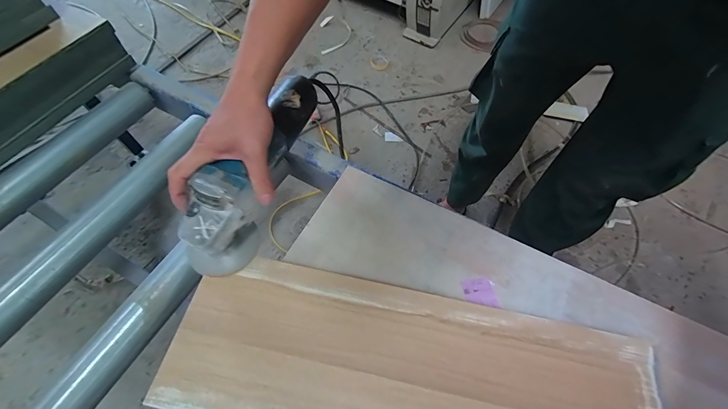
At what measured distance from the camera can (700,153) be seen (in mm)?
503

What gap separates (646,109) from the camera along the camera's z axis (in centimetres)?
48.0

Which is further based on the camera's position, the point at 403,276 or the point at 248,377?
the point at 403,276

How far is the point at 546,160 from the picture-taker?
1.258 meters

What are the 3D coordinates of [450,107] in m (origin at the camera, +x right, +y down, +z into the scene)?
(0.386, -0.431, 1.410)

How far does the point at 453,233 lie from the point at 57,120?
2.299ft

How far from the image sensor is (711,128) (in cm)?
45.5

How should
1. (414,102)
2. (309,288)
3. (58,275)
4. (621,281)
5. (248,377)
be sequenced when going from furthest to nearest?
(414,102)
(621,281)
(58,275)
(309,288)
(248,377)

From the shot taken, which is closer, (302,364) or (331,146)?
(302,364)

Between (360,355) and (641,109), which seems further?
(641,109)

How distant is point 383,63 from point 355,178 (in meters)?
1.235

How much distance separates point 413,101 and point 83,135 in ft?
3.876

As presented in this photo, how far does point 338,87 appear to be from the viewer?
1418 mm

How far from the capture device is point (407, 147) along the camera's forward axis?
1.301 metres

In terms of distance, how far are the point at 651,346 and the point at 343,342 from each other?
14.52 inches

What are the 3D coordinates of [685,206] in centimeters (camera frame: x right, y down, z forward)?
(122.9, 0.9, 121.0)

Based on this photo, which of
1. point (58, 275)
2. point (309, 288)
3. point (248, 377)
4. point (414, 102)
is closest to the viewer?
point (248, 377)

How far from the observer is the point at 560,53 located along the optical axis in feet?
1.759

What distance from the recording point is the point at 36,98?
51.5cm

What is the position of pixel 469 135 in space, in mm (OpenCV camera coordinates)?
(278, -182, 830)

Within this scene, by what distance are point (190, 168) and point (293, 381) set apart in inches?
10.40

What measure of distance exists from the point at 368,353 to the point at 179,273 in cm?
28.7

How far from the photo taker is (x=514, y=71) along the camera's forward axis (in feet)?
1.956
